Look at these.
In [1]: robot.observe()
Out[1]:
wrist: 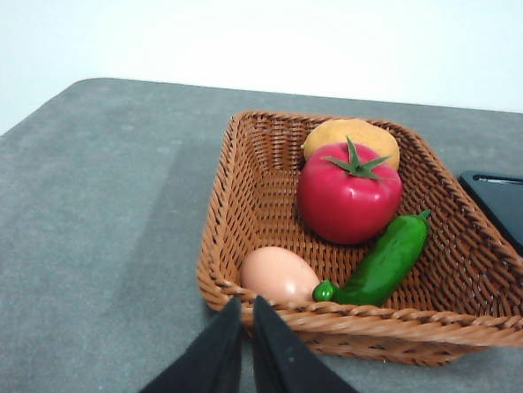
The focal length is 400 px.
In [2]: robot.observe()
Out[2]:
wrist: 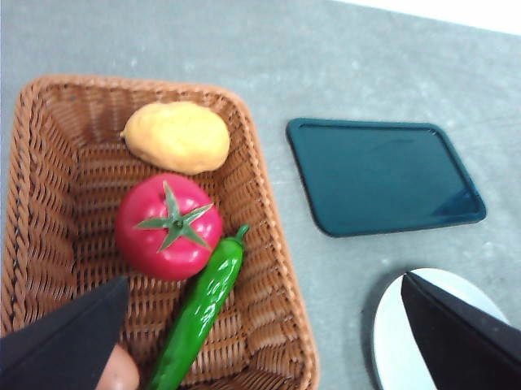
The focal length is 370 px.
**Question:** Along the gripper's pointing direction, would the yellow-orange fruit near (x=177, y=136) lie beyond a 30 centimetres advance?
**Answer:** nope

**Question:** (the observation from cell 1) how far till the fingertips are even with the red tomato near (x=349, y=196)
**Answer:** ~16.6 centimetres

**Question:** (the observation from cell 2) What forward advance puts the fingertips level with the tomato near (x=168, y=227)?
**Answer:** ~13.5 centimetres

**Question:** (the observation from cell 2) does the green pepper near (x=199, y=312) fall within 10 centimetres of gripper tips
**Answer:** nope

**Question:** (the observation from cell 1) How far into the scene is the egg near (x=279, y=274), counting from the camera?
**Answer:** ~24.4 centimetres

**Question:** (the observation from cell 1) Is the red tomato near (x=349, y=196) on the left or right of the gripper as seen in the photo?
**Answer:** right

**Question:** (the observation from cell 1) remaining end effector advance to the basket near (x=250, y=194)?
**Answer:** ~23.8 centimetres

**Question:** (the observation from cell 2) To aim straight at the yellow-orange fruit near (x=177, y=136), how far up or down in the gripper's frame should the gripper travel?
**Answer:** up 0.7 centimetres

